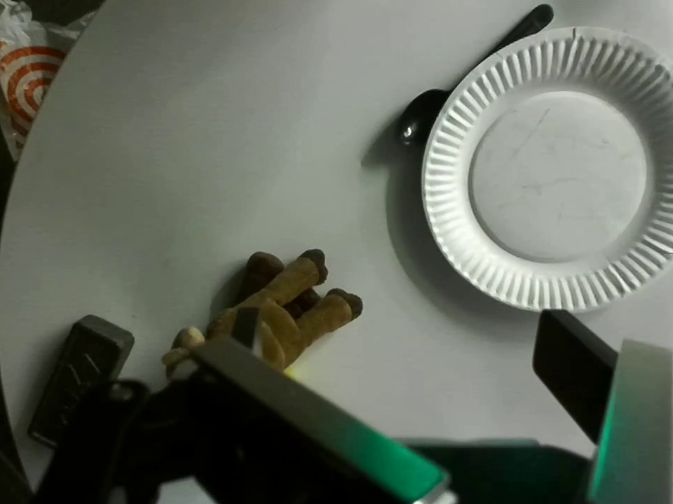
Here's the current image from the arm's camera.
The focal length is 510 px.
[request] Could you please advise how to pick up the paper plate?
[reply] Grip its rim gently.
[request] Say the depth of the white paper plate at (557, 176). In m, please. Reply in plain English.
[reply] From the viewpoint of this photo, the white paper plate at (557, 176) is 0.438 metres away.
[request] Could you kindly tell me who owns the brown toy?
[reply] Sorry, the photo can't tell me that.
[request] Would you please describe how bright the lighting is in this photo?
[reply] Rather dim, with dark shadows.
